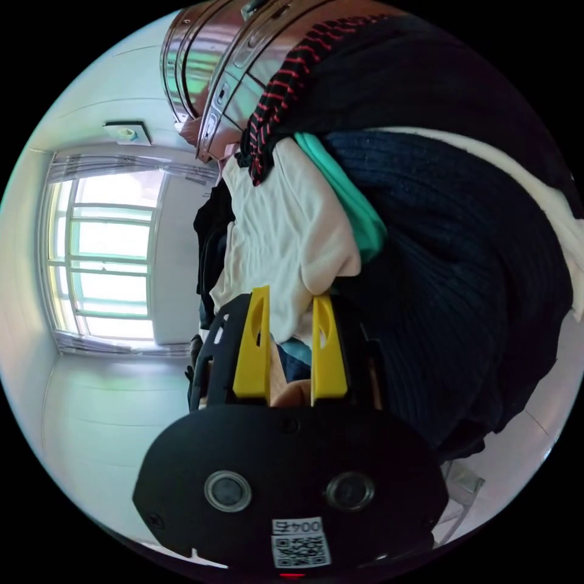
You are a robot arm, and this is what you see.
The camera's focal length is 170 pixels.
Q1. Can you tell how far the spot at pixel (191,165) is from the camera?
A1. 1.496 metres

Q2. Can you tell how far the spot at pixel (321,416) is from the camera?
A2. 0.048 metres

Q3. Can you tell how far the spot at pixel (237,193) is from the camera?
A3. 0.481 metres

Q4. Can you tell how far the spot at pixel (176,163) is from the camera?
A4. 1.383 metres

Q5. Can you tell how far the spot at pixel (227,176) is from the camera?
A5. 0.530 metres

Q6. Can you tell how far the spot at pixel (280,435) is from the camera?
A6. 0.042 metres

